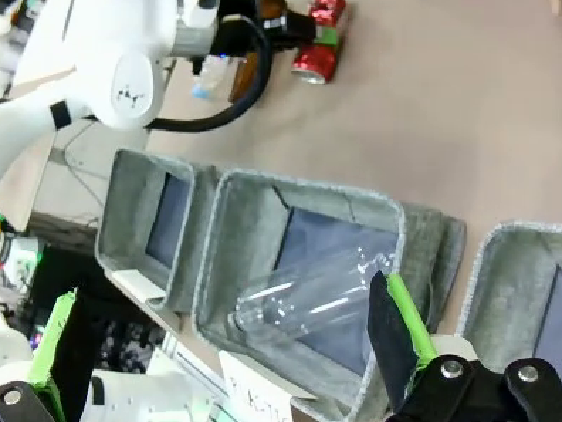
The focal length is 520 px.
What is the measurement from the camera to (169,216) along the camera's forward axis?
0.855 meters

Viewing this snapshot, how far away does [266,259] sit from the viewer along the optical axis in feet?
2.151

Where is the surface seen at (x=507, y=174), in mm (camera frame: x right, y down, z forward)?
(224, -33, 475)

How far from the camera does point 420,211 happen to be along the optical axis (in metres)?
0.447

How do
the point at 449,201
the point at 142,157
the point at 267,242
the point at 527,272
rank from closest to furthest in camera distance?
the point at 527,272 < the point at 449,201 < the point at 267,242 < the point at 142,157

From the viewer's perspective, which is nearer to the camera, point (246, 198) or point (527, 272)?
point (527, 272)

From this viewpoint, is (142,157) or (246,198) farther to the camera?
(142,157)

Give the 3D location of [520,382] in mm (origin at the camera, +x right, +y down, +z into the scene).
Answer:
(50, 36, 95)

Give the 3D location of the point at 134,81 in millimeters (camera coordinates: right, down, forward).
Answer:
(-165, -146, 555)

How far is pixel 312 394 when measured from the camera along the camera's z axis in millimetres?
501

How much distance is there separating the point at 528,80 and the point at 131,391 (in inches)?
29.41

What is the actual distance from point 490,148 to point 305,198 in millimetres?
220

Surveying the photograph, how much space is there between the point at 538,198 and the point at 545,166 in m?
0.031

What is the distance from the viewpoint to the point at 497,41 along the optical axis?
512mm

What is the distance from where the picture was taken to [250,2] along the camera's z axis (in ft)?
2.062

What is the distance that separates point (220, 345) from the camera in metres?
0.580

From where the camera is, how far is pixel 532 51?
1.564 ft

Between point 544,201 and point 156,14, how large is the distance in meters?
0.473

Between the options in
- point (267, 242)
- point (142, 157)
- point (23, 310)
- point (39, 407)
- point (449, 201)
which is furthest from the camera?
point (23, 310)

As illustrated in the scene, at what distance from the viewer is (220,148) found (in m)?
0.852

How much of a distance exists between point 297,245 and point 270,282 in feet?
0.188

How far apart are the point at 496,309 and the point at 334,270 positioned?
221 millimetres

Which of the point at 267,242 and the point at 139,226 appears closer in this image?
the point at 267,242
